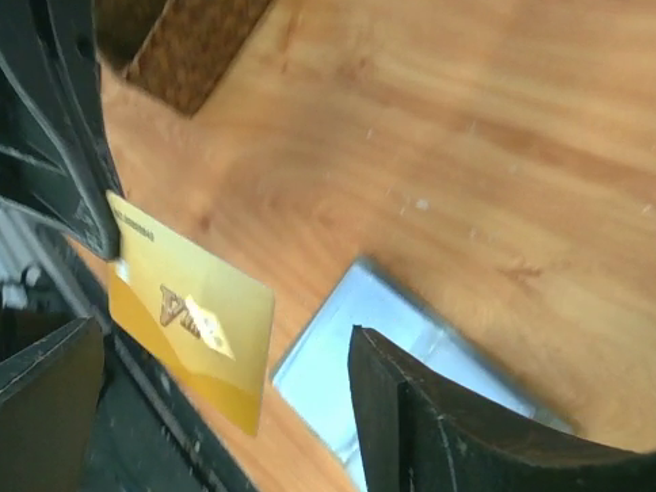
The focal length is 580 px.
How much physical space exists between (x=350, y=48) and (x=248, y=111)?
0.101 metres

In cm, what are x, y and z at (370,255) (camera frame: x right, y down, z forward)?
(2.6, 0.6, 37.5)

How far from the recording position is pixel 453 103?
0.371m

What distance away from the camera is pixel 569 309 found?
0.299 meters

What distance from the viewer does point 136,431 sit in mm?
460

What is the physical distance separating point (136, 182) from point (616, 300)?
433 mm

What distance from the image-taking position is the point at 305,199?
42.1cm

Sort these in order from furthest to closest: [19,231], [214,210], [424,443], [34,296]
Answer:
[19,231] > [34,296] > [214,210] > [424,443]

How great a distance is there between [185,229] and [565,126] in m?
0.304

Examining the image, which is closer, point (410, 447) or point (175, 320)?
point (410, 447)

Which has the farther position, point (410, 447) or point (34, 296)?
point (34, 296)

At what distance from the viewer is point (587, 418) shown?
0.281 metres

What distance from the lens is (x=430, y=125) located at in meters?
0.376

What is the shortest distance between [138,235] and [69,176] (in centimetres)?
3.8

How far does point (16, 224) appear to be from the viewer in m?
0.705

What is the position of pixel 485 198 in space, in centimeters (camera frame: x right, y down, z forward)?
(8.7, -2.6, 34.1)

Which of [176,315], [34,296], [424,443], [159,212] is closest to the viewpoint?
[424,443]

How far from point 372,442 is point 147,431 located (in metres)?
0.384

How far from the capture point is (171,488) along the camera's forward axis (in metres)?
0.419

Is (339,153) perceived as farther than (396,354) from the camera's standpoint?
Yes

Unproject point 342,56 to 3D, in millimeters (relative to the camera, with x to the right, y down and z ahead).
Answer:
(9, -140, 438)

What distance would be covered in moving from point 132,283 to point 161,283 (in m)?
0.019

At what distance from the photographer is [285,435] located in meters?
0.374
